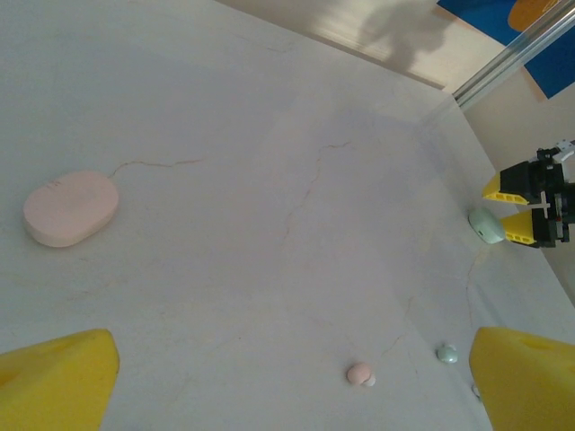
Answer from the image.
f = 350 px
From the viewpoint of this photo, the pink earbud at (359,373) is 30.1 centimeters away.
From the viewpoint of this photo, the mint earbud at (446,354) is 37.2 centimeters away.
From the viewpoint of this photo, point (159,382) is 22.9 centimeters away.
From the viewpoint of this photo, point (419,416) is 32.3 centimeters away.
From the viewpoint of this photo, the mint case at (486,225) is 53.9 centimeters away.
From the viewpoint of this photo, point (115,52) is 34.5 centimeters away.
